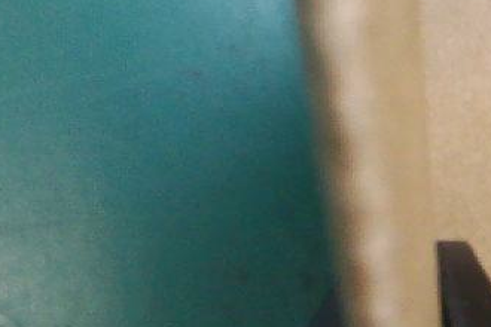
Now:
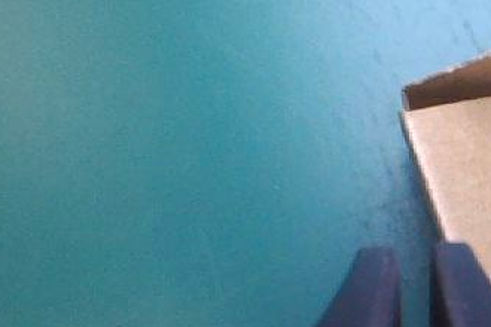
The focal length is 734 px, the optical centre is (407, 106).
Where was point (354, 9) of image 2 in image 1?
out of view
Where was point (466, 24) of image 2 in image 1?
out of view
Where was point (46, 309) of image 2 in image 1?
out of view
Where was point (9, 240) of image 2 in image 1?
out of view
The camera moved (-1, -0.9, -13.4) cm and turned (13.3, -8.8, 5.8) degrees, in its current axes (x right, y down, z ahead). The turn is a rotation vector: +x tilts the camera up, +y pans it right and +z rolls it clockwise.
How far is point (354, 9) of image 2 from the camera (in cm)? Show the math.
In image 1: out of view, so can't triangulate
Estimated depth: about 35.9 cm
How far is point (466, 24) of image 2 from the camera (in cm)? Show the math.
In image 1: out of view, so can't triangulate
Estimated depth: about 35.6 cm
